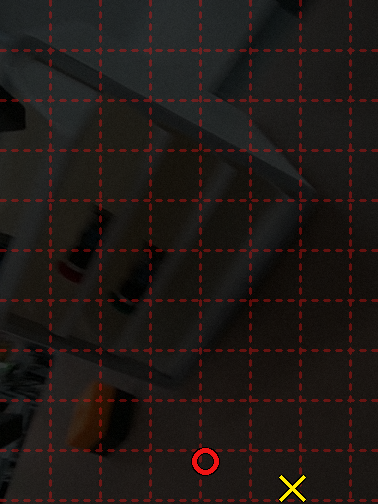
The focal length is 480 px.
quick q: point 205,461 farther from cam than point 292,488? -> yes
